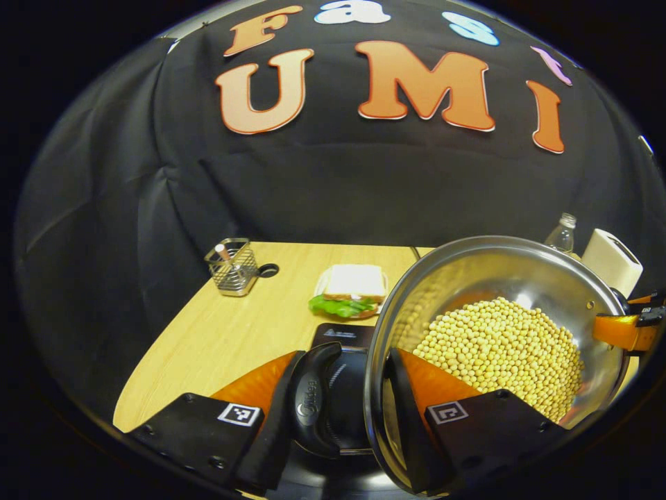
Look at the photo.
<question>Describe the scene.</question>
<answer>A fisheye view shows a gripper with black and orange fingers at a metal pan holding many small, round, pale yellow beans. Behind it, a light wooden table holds a sandwich with lettuce and a small metal wire holder. A black cloth backdrop carries large colourful letters.</answer>
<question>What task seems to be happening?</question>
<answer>Handling a pan of beans</answer>
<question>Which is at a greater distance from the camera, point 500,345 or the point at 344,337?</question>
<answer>the point at 344,337</answer>
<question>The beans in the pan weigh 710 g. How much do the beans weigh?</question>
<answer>710 g</answer>
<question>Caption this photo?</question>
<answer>Gripper holding a pan of beans</answer>
